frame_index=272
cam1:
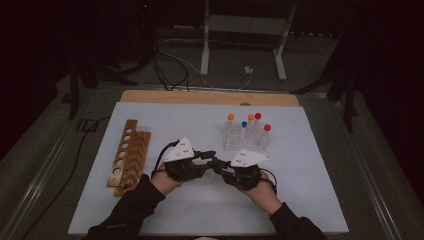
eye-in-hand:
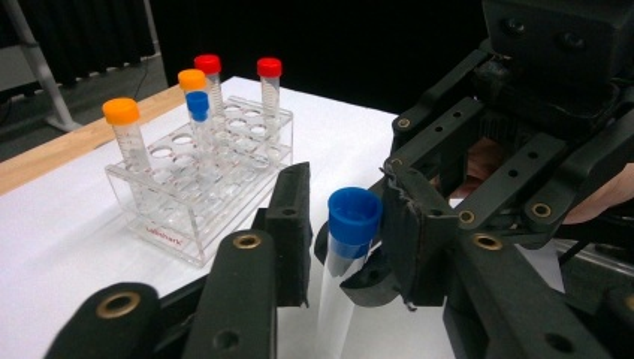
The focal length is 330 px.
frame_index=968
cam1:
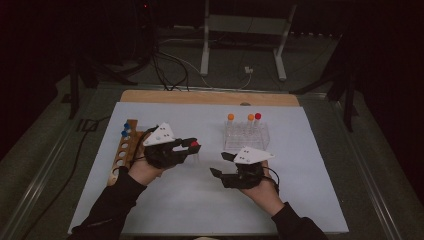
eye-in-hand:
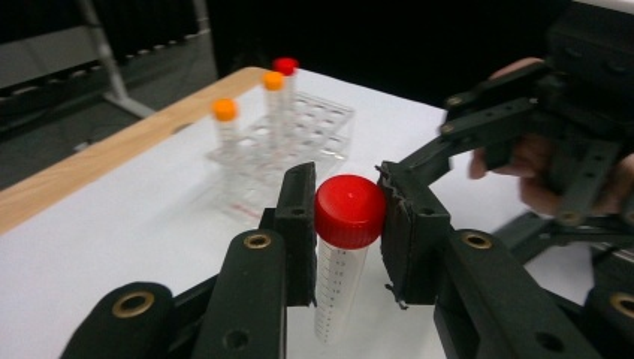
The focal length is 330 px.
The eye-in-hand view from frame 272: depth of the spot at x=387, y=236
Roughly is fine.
0.10 m
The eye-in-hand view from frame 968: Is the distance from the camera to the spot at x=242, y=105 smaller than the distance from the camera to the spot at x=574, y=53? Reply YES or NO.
NO
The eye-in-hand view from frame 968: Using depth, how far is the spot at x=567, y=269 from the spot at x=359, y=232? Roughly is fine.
0.32 m
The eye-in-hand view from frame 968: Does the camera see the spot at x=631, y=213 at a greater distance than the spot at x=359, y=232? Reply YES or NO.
YES
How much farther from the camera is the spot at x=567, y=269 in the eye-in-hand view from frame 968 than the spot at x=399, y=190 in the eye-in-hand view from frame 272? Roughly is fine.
0.22 m
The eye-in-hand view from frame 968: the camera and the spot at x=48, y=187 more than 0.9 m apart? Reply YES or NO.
NO
